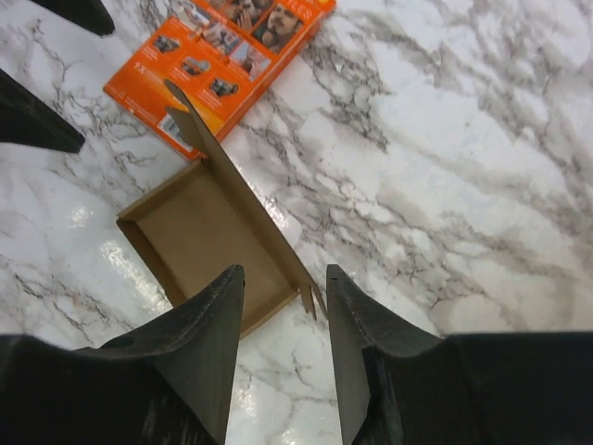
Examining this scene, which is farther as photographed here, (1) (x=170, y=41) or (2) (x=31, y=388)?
(1) (x=170, y=41)

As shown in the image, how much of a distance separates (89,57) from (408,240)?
331 mm

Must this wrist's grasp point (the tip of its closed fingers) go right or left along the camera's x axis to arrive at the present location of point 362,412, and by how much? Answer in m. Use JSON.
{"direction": "right", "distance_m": 0.018}

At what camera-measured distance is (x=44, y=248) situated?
305 millimetres

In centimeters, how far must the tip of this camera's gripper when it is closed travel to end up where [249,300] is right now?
16.6

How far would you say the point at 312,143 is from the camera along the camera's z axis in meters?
0.33

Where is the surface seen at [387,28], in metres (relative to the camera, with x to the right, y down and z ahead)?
(0.084, -0.187, 0.343)

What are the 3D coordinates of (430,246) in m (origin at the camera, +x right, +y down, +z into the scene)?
(0.115, 0.019, 0.319)

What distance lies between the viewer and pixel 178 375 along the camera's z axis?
6.9cm

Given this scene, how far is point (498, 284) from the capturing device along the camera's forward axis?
1.042ft

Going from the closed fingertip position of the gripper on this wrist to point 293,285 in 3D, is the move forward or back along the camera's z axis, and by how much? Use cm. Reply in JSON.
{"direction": "forward", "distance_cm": 15.3}

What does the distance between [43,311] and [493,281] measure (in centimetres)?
38.5

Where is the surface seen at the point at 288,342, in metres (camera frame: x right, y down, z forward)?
(-0.009, 0.099, 0.304)

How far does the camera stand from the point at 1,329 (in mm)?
296

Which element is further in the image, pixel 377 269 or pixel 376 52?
pixel 376 52

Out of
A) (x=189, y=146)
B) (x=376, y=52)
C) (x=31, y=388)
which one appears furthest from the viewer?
(x=376, y=52)

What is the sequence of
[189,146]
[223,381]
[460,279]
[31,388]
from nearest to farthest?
[31,388]
[223,381]
[189,146]
[460,279]

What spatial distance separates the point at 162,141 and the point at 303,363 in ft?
0.75

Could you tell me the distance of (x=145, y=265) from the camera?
1.008 feet

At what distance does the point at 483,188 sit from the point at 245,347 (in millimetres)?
252

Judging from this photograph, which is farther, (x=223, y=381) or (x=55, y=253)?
(x=55, y=253)

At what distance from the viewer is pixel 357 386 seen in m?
0.07

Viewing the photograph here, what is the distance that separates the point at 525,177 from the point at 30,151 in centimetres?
44.4

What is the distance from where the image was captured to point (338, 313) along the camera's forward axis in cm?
10.2

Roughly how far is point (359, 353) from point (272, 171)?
0.27 metres

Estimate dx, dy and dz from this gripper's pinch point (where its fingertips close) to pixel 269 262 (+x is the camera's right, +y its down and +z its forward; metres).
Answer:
(-0.019, 0.013, 0.160)

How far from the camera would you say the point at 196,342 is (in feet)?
0.27
